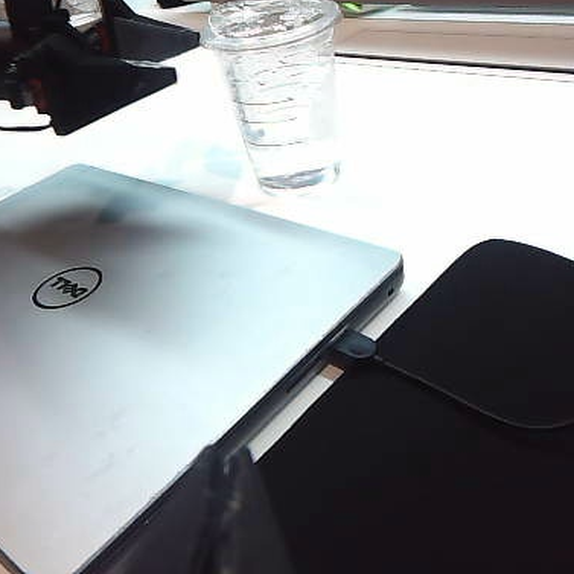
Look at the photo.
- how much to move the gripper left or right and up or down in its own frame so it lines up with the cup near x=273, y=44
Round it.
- The in-plane displacement from the gripper axis to the cup near x=273, y=44 amounts to 1 cm to the left and 6 cm down.
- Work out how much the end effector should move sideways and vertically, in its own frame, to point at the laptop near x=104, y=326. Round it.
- It's 9 cm to the left and 16 cm down.
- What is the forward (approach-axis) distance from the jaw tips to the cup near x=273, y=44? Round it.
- The cup near x=273, y=44: 36 cm.
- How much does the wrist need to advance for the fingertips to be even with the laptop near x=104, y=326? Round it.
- Around 21 cm to go.
